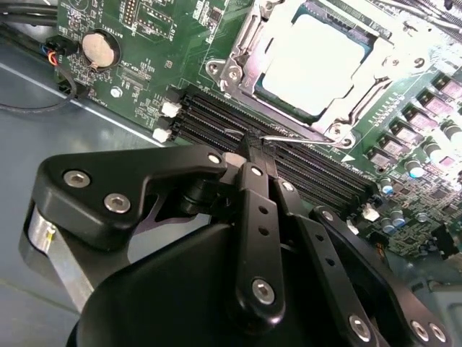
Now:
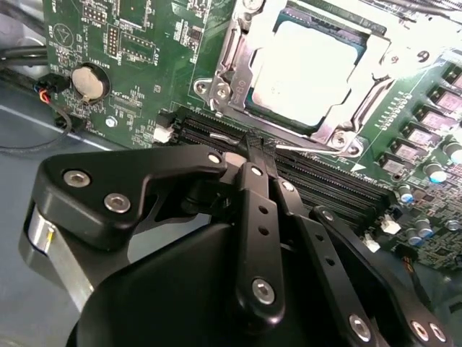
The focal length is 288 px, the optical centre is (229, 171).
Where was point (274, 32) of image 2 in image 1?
[292, 23]
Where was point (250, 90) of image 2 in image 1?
[262, 75]
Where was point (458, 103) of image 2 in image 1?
[442, 108]
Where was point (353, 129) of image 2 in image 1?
[349, 123]
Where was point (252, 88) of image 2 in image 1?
[263, 74]
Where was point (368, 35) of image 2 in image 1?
[376, 37]
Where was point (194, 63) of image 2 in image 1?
[209, 43]
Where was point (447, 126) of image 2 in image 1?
[430, 128]
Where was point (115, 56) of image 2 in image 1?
[130, 26]
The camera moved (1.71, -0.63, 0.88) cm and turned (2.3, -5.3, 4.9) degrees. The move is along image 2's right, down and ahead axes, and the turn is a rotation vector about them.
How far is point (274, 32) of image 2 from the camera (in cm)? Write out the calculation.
Match in image 1: (292, 23)
Lens distortion: small
With the camera's turn undone = (292, 23) rotated by (-2.3, 5.3, -4.9) degrees = (306, 28)
Disparity in x = 306 − 274 = 32 px
Pixels from centre = 306 − 229 = 77 px
Depth = (focal length × move right − pixels from centre × move ahead) ÷ disparity = (288 × 1.71 − 77 × 0.88) ÷ 32 = (492.48 − 67.76) ÷ 32 = 424.72 ÷ 32 = 13.3 cm
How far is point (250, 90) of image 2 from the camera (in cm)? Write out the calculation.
Match in image 1: (262, 75)
Lens distortion: small
With the camera's turn undone = (262, 75) rotated by (-2.3, 5.3, -4.9) degrees = (281, 83)
Disparity in x = 281 − 250 = 31 px
Pixels from centre = 281 − 229 = 52 px
Depth = (focal length × move right − pixels from centre × move ahead) ÷ disparity = (288 × 1.71 − 52 × 0.88) ÷ 31 = (492.48 − 45.76) ÷ 31 = 446.72 ÷ 31 = 14.4 cm
